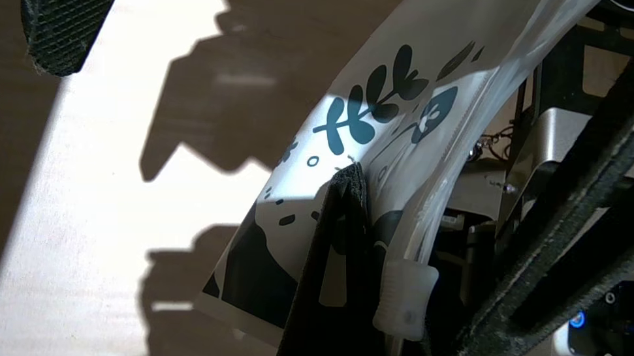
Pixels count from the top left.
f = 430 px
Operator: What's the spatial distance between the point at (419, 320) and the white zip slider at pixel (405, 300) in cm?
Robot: 0.4 cm
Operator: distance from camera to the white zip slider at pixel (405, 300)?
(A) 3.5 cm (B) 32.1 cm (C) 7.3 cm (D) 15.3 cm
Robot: (C) 7.3 cm
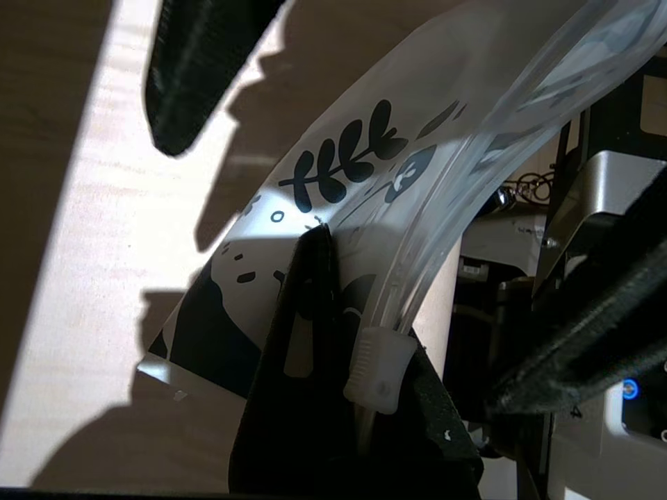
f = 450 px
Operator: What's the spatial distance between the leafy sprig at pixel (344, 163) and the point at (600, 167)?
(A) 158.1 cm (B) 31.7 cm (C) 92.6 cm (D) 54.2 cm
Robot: (B) 31.7 cm
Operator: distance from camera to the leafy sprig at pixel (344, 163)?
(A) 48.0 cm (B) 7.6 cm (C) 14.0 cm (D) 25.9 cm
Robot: (C) 14.0 cm
